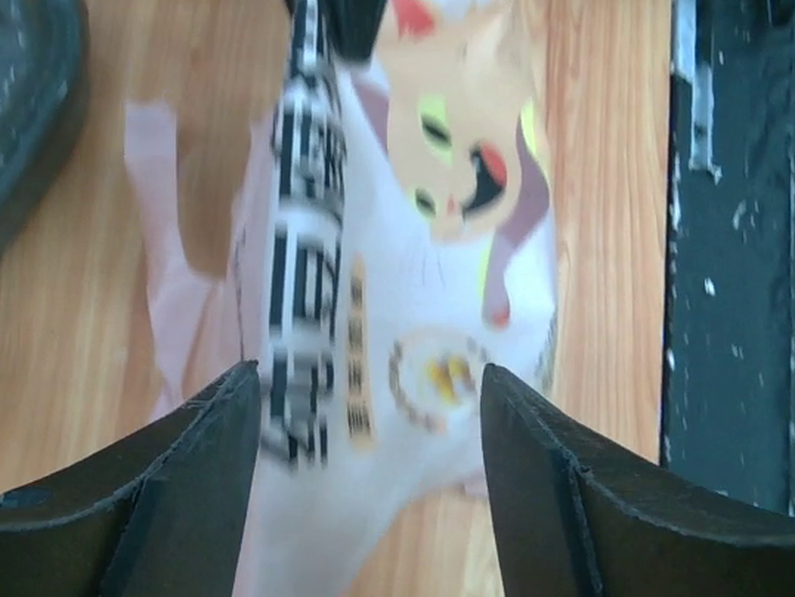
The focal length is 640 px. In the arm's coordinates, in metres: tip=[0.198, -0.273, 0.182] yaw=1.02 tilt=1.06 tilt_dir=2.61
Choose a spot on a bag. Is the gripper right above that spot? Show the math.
Bag: pixel (383, 290)
Spot straight below the gripper: (371, 384)
Offset right in the image ≈ 0.003 m
Offset up in the image ≈ 0.028 m
Image right, in the arm's axes = (cos(yaw), sin(yaw)) = (cos(1.02), sin(1.02)) = (0.523, 0.852)
Image up, in the arm's axes = (-sin(yaw), cos(yaw)) = (-0.852, 0.523)
Move = offset right × image right + offset up × image up = 0.003 × (0.523, 0.852) + 0.028 × (-0.852, 0.523) = (-0.022, 0.017) m
Target = tip + move = (0.198, -0.273) + (-0.022, 0.017) = (0.176, -0.256) m
Length of the move = √((-0.022)² + 0.017²) = 0.028 m
Lined up (within 0.02 m)? 0.028 ≥ 0.02, so no
